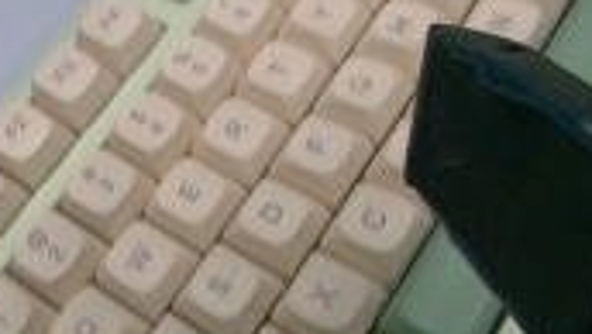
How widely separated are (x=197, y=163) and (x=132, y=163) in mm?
16

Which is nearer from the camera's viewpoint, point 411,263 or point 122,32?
point 411,263

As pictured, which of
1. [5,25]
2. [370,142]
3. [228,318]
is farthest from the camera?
[5,25]

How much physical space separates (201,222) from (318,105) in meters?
0.039

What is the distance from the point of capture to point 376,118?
17.4 cm

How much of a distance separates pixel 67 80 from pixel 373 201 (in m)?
0.080

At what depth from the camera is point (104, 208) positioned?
0.544 feet

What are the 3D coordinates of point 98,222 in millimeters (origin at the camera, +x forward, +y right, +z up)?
(166, -45, -13)

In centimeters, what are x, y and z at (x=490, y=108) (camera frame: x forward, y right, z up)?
(9.9, 2.3, 0.7)

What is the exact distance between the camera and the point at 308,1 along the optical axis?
0.190 m

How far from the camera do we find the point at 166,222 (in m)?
0.167

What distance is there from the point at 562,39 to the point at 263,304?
0.291ft

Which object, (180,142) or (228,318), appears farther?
(180,142)

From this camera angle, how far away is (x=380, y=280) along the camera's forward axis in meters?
0.158

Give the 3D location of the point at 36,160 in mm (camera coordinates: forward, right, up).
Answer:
(174, -63, 1)

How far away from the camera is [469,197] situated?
0.104m

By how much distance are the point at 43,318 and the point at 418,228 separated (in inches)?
3.20

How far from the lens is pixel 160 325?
0.155m

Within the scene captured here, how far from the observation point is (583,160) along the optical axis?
85mm

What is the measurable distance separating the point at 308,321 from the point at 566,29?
0.288ft

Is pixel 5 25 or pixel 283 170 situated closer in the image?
pixel 283 170

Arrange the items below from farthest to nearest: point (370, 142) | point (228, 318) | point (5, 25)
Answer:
point (5, 25) → point (370, 142) → point (228, 318)

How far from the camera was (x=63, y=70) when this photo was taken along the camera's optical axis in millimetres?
182
